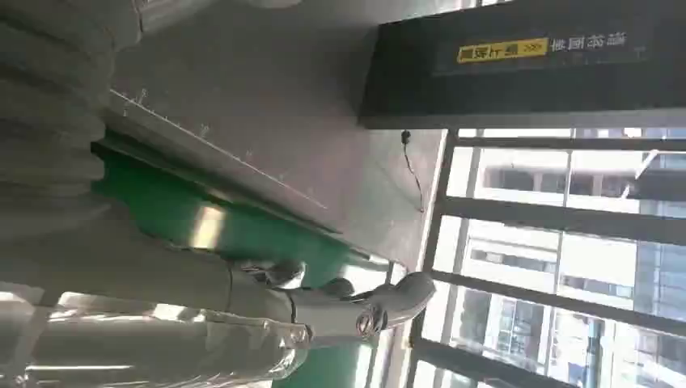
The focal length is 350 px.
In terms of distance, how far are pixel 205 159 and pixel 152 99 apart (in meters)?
0.052

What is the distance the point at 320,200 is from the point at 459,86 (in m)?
0.185

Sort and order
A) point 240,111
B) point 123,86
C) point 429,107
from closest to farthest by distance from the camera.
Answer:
1. point 123,86
2. point 240,111
3. point 429,107

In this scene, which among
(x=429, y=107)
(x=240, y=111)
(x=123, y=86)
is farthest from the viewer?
(x=429, y=107)

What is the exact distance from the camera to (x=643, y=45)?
11.40 inches

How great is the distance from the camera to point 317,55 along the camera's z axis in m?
0.335

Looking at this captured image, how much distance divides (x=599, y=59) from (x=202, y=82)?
0.328 metres

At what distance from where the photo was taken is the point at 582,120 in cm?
30.7

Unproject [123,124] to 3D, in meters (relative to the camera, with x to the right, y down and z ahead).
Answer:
(-0.124, -0.040, 0.195)

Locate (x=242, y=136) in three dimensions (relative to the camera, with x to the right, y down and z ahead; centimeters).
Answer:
(-7.7, -4.6, 26.7)

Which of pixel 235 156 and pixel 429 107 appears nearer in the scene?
pixel 235 156

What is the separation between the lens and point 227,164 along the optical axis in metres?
0.258

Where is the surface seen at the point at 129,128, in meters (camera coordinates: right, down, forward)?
(-0.123, -0.039, 0.199)

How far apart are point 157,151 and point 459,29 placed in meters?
0.326

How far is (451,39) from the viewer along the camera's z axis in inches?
14.85

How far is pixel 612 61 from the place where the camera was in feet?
0.974

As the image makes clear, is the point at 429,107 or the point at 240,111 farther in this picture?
the point at 429,107

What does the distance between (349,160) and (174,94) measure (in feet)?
0.743

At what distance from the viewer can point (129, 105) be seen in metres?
0.193

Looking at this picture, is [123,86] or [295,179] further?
[295,179]

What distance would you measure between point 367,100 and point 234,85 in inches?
7.59

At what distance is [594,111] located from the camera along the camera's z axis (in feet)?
0.965

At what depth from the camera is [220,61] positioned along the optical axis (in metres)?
0.242
